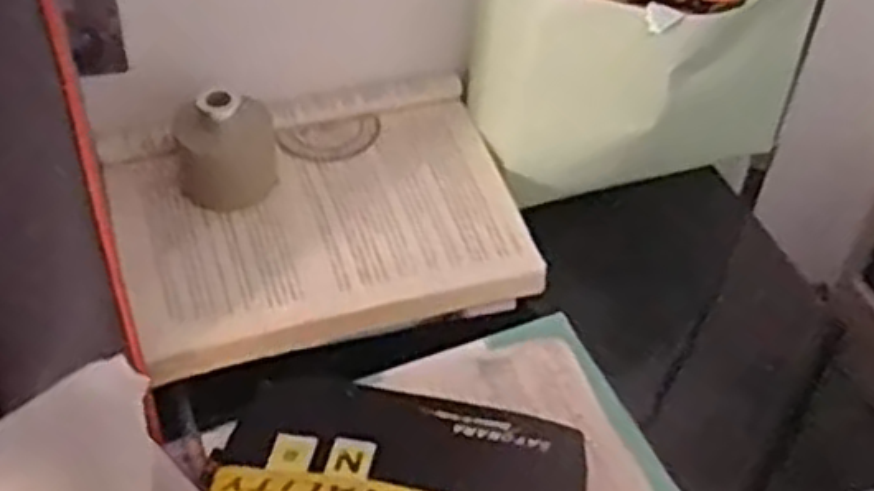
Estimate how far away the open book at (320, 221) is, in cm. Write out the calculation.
Opposite edges: (121, 266), (505, 179)
Real span ≈ 28.3 cm
Span in the image = √((505 − 121)² + (266 − 179)²) = 394 px
Focal length ≈ 1040 px
Depth = focal length × real span / span in the image = 1040 × 28.3 / 394 = 74.7 cm
